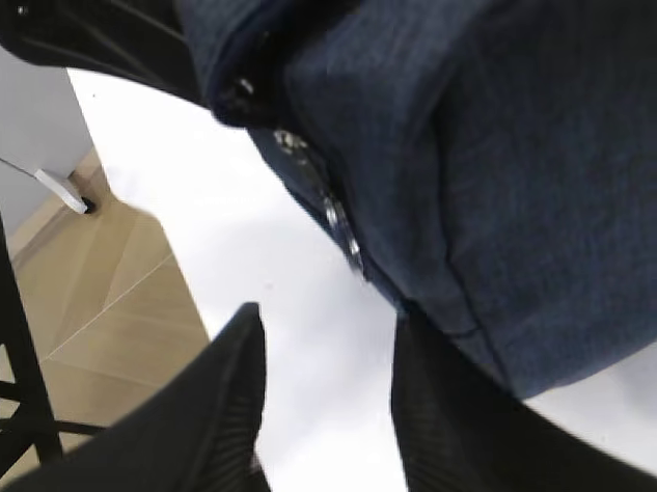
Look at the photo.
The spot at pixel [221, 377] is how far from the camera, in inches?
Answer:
3.4
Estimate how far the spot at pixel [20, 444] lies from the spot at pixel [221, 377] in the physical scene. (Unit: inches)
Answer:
16.2
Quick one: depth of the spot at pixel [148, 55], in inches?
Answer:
5.3
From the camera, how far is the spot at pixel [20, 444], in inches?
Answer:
16.0
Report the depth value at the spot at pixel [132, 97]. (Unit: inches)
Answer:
15.7
